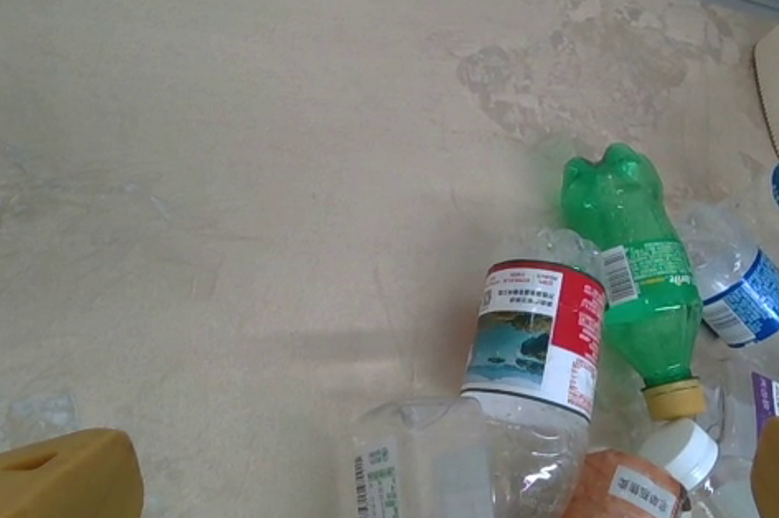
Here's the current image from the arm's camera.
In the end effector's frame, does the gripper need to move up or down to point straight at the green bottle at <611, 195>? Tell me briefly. Shift down.
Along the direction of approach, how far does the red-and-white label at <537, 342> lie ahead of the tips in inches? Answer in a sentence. Only counting the approach direction, the red-and-white label at <537, 342> is forward of the fingertip plane by 7 inches.
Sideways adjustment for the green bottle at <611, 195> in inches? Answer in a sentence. Measured left/right from the fingertips, the green bottle at <611, 195> sits 4 inches right.
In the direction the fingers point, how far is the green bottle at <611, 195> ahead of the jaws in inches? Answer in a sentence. Only counting the approach direction, the green bottle at <611, 195> is forward of the fingertip plane by 11 inches.
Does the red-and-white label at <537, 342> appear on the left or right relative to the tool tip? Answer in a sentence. Horizontally, the red-and-white label at <537, 342> is offset from the gripper to the right.
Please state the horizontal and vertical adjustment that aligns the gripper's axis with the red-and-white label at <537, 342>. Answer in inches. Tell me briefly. Move the gripper 2 inches right and 4 inches down.
